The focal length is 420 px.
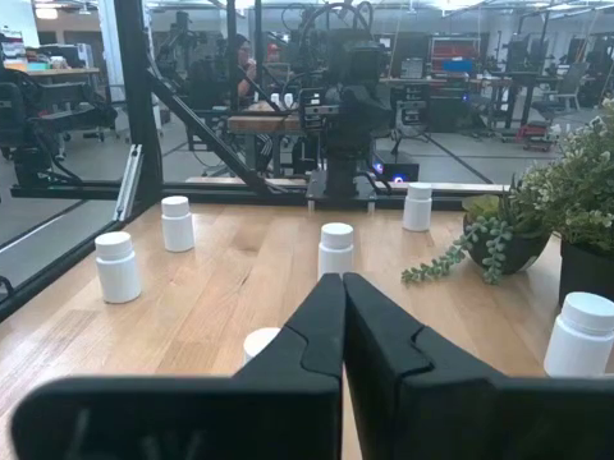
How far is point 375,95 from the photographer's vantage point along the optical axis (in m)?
0.567

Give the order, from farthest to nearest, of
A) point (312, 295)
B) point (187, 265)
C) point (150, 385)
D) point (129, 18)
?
1. point (129, 18)
2. point (187, 265)
3. point (312, 295)
4. point (150, 385)

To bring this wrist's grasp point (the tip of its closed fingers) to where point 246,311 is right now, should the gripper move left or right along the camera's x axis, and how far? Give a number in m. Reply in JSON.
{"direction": "left", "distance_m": 0.072}

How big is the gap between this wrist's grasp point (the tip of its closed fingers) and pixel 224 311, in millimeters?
348

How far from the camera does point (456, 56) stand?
4.163 meters

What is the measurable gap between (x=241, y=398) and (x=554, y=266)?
60.5 cm

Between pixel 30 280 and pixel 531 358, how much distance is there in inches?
20.97

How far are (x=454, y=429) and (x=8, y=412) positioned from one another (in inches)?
14.64

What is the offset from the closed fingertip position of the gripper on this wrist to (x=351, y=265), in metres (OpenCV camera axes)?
(0.042, 0.022, 0.370)

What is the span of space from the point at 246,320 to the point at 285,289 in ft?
0.242

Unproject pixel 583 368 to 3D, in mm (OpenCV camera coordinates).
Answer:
(219, 110, 330)

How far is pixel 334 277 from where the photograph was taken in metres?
0.101

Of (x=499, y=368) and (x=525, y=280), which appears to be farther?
(x=525, y=280)

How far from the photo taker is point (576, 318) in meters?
0.324

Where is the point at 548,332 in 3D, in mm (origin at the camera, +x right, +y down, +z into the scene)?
(236, 101, 410)

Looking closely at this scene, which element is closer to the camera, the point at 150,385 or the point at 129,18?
the point at 150,385

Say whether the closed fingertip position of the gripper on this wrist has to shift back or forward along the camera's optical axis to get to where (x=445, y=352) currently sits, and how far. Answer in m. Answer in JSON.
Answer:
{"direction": "back", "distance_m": 0.044}

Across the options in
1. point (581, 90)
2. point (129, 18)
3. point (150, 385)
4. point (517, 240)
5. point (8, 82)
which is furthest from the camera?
point (581, 90)

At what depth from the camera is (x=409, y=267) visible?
536 mm

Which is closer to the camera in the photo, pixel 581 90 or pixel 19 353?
pixel 19 353

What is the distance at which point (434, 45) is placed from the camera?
412.8 cm

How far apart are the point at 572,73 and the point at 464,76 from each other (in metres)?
1.017

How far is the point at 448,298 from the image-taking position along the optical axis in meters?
0.466

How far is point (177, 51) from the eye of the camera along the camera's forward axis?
113.59 inches

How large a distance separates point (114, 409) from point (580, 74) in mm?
5048

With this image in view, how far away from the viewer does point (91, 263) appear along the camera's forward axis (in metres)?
0.532

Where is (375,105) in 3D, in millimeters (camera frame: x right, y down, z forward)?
(90, -165, 551)
